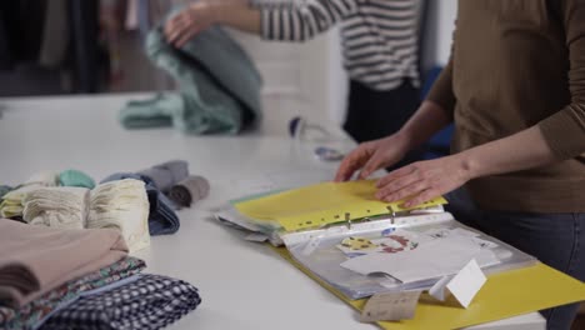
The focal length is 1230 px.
depth reading for the white paper sheet at [424, 260]:
1.82 meters
the teal fabric at [200, 86] distance from viewpoint:
2.81 meters
closest to lens, the point at [383, 104] or the point at [421, 260]:
the point at [421, 260]
true distance the teal fabric at [200, 86] to the yellow folder at [323, 205]:
0.86 meters
estimated depth of the yellow folder at [323, 205]:
2.03 meters
